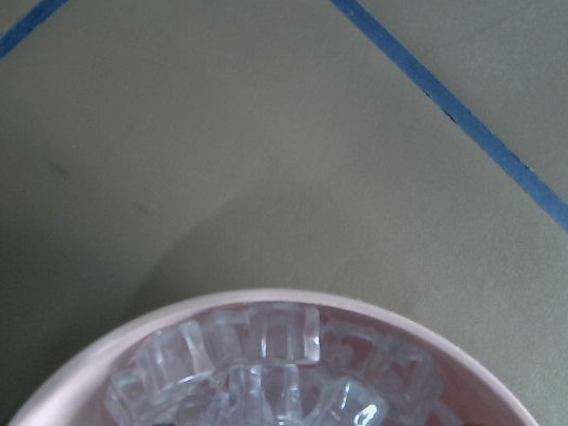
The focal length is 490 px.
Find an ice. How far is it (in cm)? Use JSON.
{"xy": [348, 404], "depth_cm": 18.1}
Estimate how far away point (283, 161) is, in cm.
25.7
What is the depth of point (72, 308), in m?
0.250
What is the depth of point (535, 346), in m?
0.248
